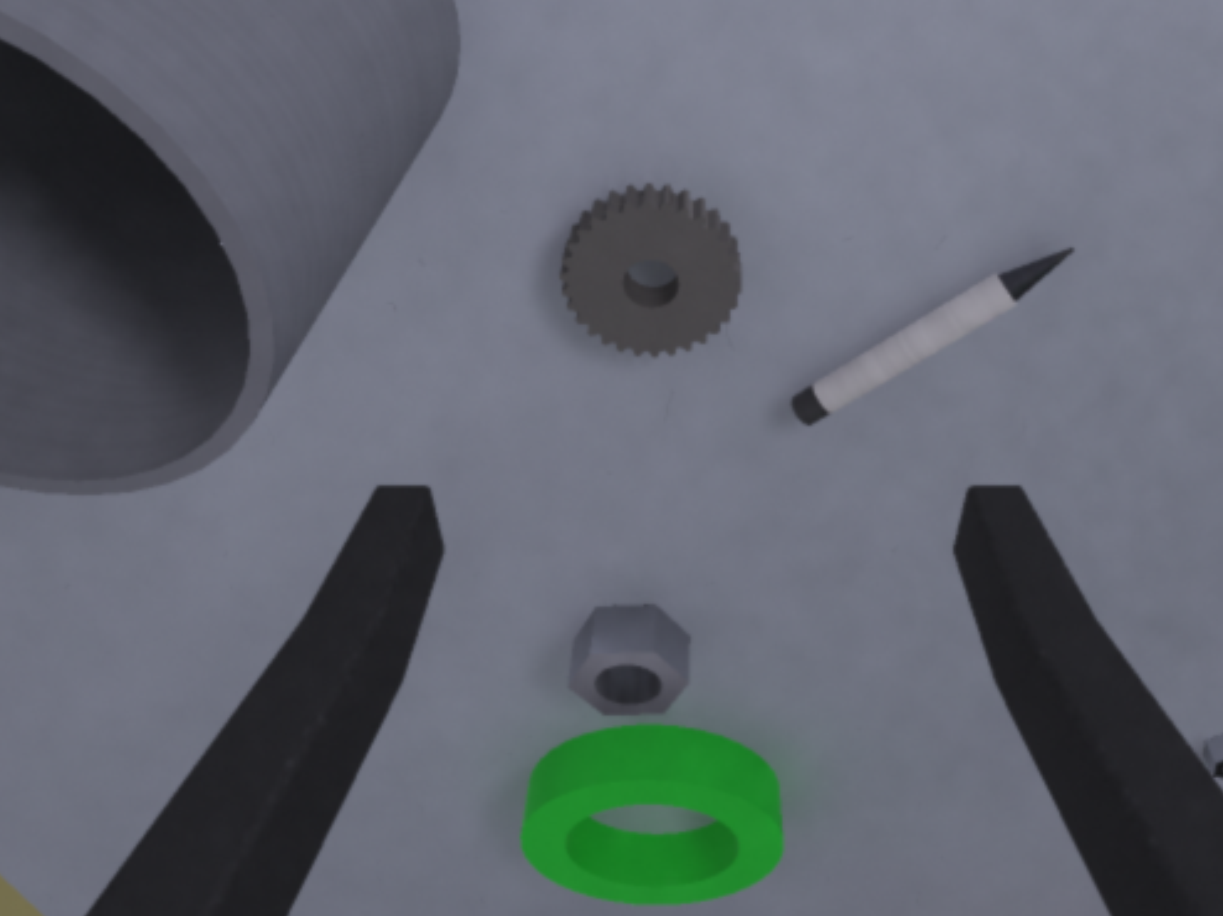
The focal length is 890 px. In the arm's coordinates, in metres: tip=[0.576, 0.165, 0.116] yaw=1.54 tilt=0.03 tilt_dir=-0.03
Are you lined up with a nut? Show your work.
Nut: at (630, 644)
Where the gripper would land: (697, 156)
Offset right in the image ≈ -0.023 m
Offset up in the image ≈ -0.174 m
Image right, in the arm's axes = (cos(yaw), sin(yaw)) = (cos(1.54), sin(1.54)) = (0.031, 1.000)
Image up, in the arm's axes = (-sin(yaw), cos(yaw)) = (-1.000, 0.031)
Move = offset right * image right + offset up * image up = -0.023 * (0.031, 1.000) + (-0.174) * (-1.000, 0.031) = (0.173, -0.028) m
Goal = tip + move = (0.576, 0.165) + (0.173, -0.028) = (0.749, 0.137) m
Length of the move = sqrt(0.173^2 + (-0.028)^2) = 0.175 m
Lined up (within 0.02 m)? 0.175 >= 0.02, so no
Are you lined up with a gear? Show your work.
Gear: at (652, 236)
Where the gripper would land: (697, 156)
Offset right in the image ≈ -0.011 m
Offset up in the image ≈ -0.016 m
Image right, in the arm's axes = (cos(yaw), sin(yaw)) = (cos(1.54), sin(1.54)) = (0.031, 1.000)
Image up, in the arm's axes = (-sin(yaw), cos(yaw)) = (-1.000, 0.031)
Move = offset right * image right + offset up * image up = -0.011 * (0.031, 1.000) + (-0.016) * (-1.000, 0.031) = (0.016, -0.011) m
Goal = tip + move = (0.576, 0.165) + (0.016, -0.011) = (0.592, 0.154) m
Length of the move = sqrt(0.016^2 + (-0.011)^2) = 0.019 m
Lined up (within 0.02 m)? 0.019 < 0.02, so yes
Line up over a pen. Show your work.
Pen: at (922, 340)
Where the gripper would land: (697, 156)
Offset right in the image ≈ 0.062 m
Offset up in the image ≈ -0.049 m
Image right, in the arm's axes = (cos(yaw), sin(yaw)) = (cos(1.54), sin(1.54)) = (0.031, 1.000)
Image up, in the arm's axes = (-sin(yaw), cos(yaw)) = (-1.000, 0.031)
Move = offset right * image right + offset up * image up = 0.062 * (0.031, 1.000) + (-0.049) * (-1.000, 0.031) = (0.051, 0.060) m
Goal = tip + move = (0.576, 0.165) + (0.051, 0.060) = (0.627, 0.225) m
Length of the move = sqrt(0.051^2 + 0.060^2) = 0.079 m
Lined up before moving (within 0.02 m)? 0.079 >= 0.02, so no
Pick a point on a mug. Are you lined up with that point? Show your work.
Mug: at (28, 201)
Where the gripper would land: (697, 156)
Offset right in the image ≈ -0.123 m
Offset up in the image ≈ 0.017 m, after correcting for the viewing angle (in raw pixels, the point is below the landing spot)
Image right, in the arm's axes = (cos(yaw), sin(yaw)) = (cos(1.54), sin(1.54)) = (0.031, 1.000)
Image up, in the arm's axes = (-sin(yaw), cos(yaw)) = (-1.000, 0.031)
Move = offset right * image right + offset up * image up = -0.123 * (0.031, 1.000) + 0.017 * (-1.000, 0.031) = (-0.021, -0.122) m
Goal = tip + move = (0.576, 0.165) + (-0.021, -0.122) = (0.555, 0.043) m
Length of the move = sqrt((-0.021)^2 + (-0.122)^2) = 0.124 m
Lined up (within 0.02 m)? 0.124 >= 0.02, so no
